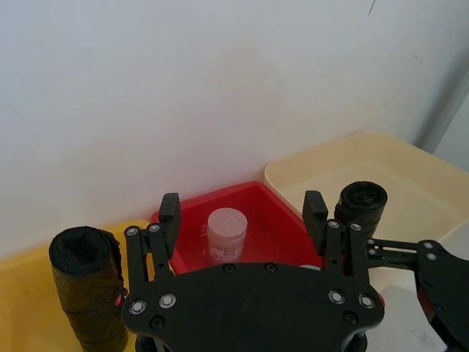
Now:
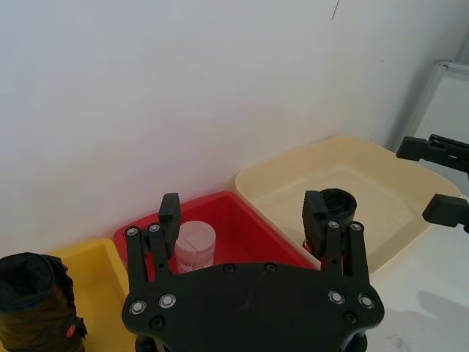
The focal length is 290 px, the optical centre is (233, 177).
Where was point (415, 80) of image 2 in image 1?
[452, 75]
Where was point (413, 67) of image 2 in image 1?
[451, 62]
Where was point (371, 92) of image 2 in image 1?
[404, 87]
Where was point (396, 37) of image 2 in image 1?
[436, 31]
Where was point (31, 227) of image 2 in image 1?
[80, 205]
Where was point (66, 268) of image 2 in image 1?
[118, 243]
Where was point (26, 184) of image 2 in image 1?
[78, 165]
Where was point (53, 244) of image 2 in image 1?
[96, 222]
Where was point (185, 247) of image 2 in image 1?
[219, 232]
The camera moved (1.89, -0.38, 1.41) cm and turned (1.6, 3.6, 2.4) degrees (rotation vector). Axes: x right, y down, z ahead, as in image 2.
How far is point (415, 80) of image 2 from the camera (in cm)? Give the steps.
Match in image 1: (452, 75)
Lens distortion: small
With the camera's turn undone = (452, 75) rotated by (-1.6, -3.6, -2.4) degrees = (419, 80)
Disparity in x = 419 - 415 = 4 px, too small to triangulate
Depth by eye ≈ 79.2 cm
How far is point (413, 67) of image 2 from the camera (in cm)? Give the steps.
Match in image 1: (451, 62)
Lens distortion: small
With the camera's turn undone = (451, 62) rotated by (-1.6, -3.6, -2.4) degrees = (417, 68)
Disparity in x = 417 - 413 = 4 px, too small to triangulate
Depth by eye ≈ 73.6 cm
